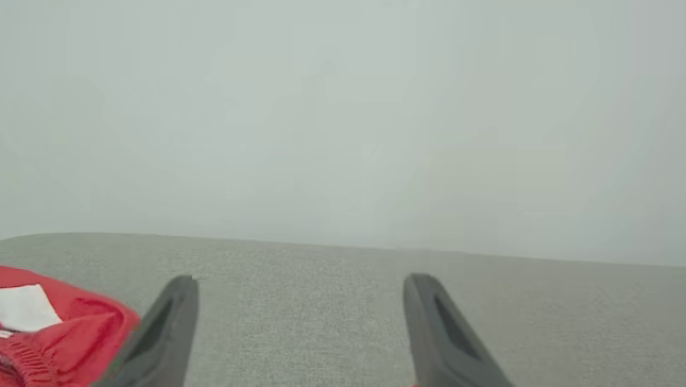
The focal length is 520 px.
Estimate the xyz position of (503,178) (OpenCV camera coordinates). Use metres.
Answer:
(0.192, -0.016, 0.652)

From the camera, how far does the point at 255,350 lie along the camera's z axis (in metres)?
0.315

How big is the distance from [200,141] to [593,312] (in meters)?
0.445

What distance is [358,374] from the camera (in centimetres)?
30.2

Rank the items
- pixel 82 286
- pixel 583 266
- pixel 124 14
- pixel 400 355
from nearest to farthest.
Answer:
pixel 400 355 < pixel 82 286 < pixel 583 266 < pixel 124 14

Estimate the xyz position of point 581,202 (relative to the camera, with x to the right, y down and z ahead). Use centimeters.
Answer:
(29.2, 1.4, 66.8)

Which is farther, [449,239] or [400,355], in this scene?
[449,239]

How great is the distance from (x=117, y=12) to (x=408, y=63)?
1.052ft

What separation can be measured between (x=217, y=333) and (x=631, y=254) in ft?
1.913

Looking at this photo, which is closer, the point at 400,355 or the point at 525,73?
the point at 400,355

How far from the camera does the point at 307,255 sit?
1.505 feet

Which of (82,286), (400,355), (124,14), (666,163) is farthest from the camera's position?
(666,163)

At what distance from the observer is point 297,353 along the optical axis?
0.314m

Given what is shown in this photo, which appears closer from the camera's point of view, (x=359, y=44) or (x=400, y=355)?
(x=400, y=355)

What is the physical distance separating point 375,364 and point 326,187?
0.348 metres

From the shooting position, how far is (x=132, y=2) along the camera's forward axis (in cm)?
57.0

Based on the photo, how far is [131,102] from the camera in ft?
1.960

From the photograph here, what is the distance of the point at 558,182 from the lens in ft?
2.156

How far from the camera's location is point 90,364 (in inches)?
10.65

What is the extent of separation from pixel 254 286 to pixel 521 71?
0.401m

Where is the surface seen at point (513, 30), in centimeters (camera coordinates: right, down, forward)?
(18.1, -17.1, 60.3)

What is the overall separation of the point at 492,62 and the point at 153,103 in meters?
0.382

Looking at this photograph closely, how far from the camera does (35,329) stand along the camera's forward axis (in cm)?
28.0
